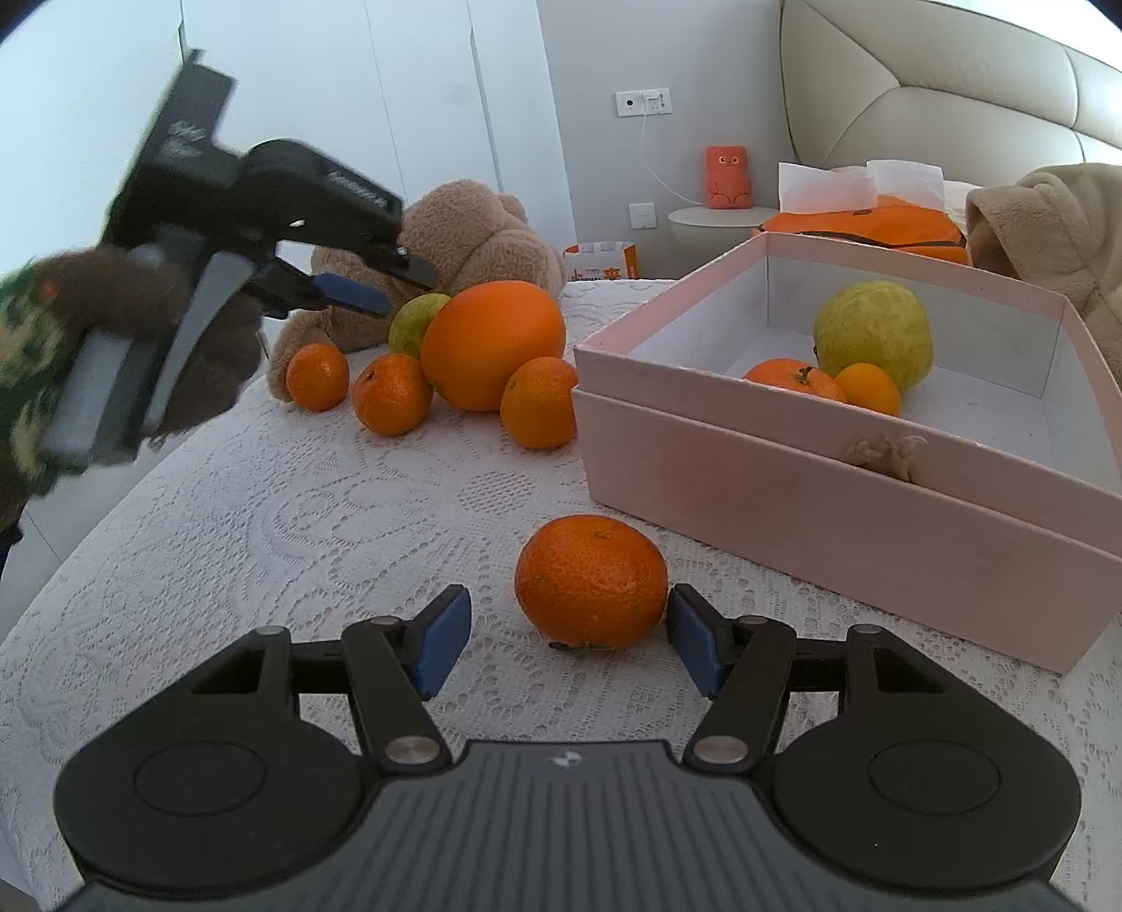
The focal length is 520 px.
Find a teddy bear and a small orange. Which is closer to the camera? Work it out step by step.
Teddy bear: at (465, 229), depth ≈ 32.8 cm
Small orange: at (590, 577), depth ≈ 12.2 cm
Comparison: 12.2 < 32.8
Closer to the camera: small orange
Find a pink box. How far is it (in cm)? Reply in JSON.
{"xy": [999, 549], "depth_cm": 10.2}
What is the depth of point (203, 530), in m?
0.237
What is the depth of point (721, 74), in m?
1.152
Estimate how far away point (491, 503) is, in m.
0.220
